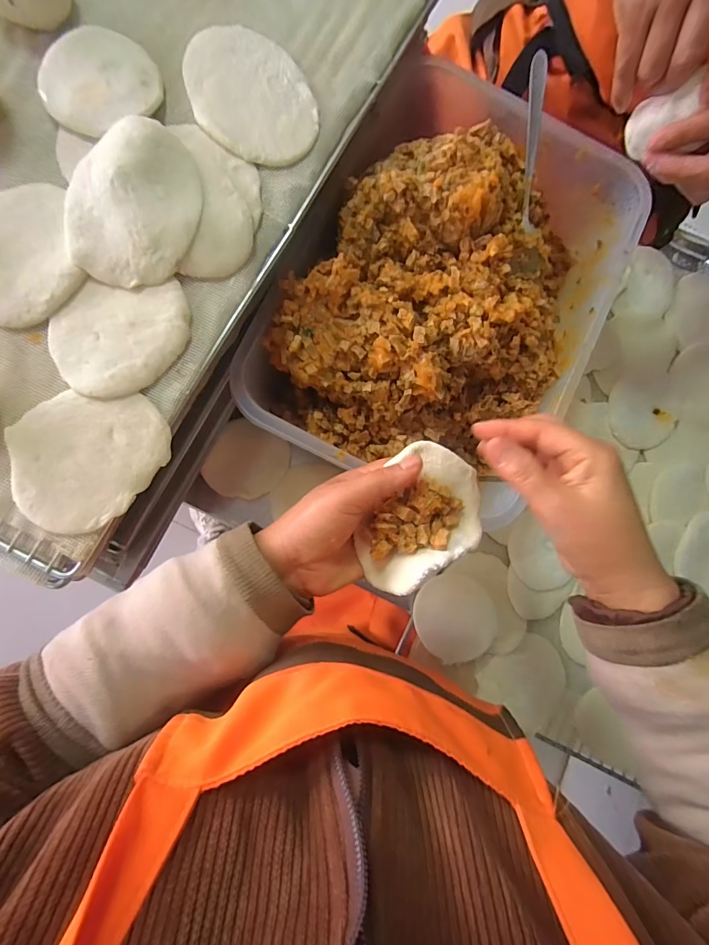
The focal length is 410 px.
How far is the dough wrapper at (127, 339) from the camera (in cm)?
28.4
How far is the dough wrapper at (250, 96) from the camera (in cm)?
31.7
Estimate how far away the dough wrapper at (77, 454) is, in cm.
27.4
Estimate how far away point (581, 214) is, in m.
0.334
